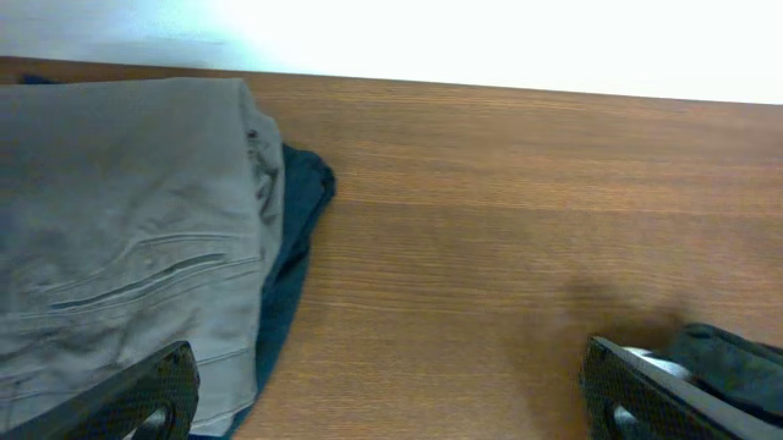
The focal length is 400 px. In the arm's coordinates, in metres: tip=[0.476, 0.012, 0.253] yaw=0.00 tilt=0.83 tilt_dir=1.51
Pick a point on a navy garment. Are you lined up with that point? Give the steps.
Navy garment: at (295, 246)
Where the gripper would land, going straight down: (368, 370)
Offset right in the picture: about -0.066 m
Offset up in the picture: about 0.099 m
Picture right, in the arm's axes = (cos(yaw), sin(yaw)) = (cos(0.00), sin(0.00)) = (1.000, 0.000)
Picture up, in the arm's axes = (-sin(yaw), cos(yaw)) = (0.000, 1.000)
Move = offset right * picture right + offset up * picture up = -0.066 * (1.000, 0.000) + 0.099 * (0.000, 1.000) = (-0.066, 0.099) m
Target = tip + move = (0.476, 0.012) + (-0.066, 0.099) = (0.410, 0.111) m
Length of the move = sqrt((-0.066)^2 + 0.099^2) = 0.119 m
Lined up (within 0.02 m)? 0.119 >= 0.02, so no
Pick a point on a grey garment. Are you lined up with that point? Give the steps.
Grey garment: at (124, 246)
Where the gripper would land, going straight down: (368, 370)
Offset right in the picture: about -0.175 m
Offset up in the picture: about 0.078 m
Picture right, in the arm's axes = (cos(yaw), sin(yaw)) = (cos(0.00), sin(0.00)) = (1.000, 0.000)
Picture up, in the arm's axes = (-sin(yaw), cos(yaw)) = (0.000, 1.000)
Move = offset right * picture right + offset up * picture up = -0.175 * (1.000, 0.000) + 0.078 * (0.000, 1.000) = (-0.175, 0.078) m
Target = tip + move = (0.476, 0.012) + (-0.175, 0.078) = (0.301, 0.090) m
Length of the move = sqrt((-0.175)^2 + 0.078^2) = 0.192 m
Lined up (within 0.02 m)? 0.192 >= 0.02, so no
